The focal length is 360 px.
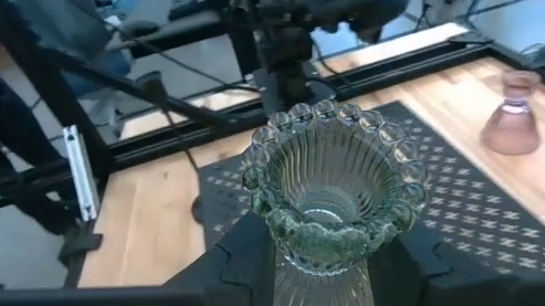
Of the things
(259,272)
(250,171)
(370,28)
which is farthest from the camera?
(370,28)

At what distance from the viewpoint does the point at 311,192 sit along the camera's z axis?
0.095 metres

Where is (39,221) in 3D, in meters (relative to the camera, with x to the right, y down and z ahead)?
(-1.158, 0.341, 1.805)

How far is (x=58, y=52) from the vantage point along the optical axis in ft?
1.696

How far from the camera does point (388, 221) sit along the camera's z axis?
0.082 meters

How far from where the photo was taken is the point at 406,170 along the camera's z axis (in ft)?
0.269

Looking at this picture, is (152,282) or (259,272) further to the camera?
(152,282)

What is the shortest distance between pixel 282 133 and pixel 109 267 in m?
0.459

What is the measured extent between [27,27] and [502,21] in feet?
9.854

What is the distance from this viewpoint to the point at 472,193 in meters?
0.251

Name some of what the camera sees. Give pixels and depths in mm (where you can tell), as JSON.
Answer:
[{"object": "pink holder", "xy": [513, 115], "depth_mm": 439}, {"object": "green glass holder", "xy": [332, 200]}, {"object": "black tray", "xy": [462, 211], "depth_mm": 242}]

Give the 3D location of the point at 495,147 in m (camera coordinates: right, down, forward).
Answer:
(0.293, -0.007, 0.460)

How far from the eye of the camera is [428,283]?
0.198 feet

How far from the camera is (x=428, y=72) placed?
645mm

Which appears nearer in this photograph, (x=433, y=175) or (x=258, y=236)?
(x=258, y=236)

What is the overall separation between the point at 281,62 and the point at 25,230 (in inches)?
81.79

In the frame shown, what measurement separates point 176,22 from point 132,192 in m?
0.686

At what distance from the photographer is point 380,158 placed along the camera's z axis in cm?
8.7
